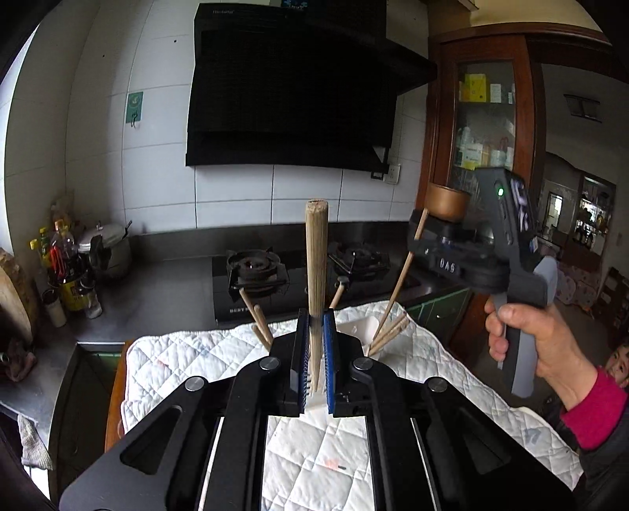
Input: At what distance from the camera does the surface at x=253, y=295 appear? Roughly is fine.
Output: That's 73 centimetres.
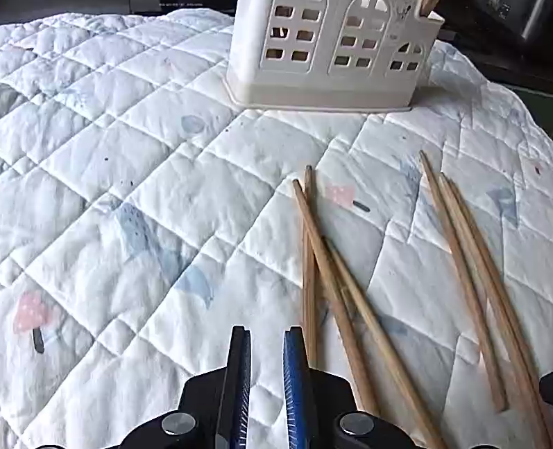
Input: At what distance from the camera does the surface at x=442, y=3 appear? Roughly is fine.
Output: That's 105 centimetres.
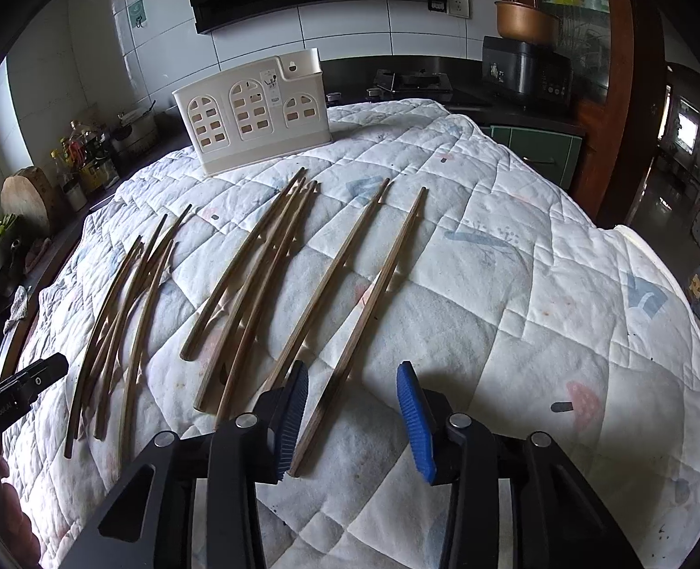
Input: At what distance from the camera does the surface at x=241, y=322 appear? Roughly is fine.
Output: That's 17 centimetres.
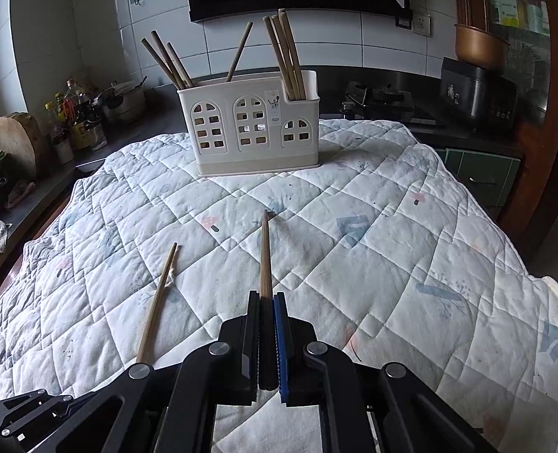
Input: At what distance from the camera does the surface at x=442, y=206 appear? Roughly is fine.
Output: That's 29 centimetres.
